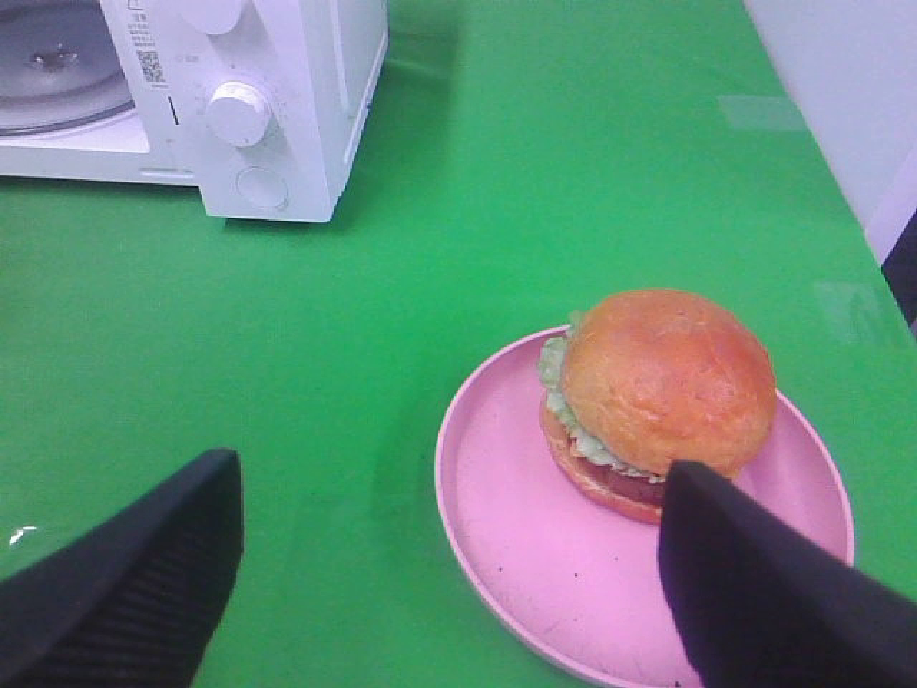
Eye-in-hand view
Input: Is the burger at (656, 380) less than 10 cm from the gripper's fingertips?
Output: No.
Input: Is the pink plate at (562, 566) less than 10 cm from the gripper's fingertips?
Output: No.
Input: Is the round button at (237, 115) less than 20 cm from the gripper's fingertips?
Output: No.
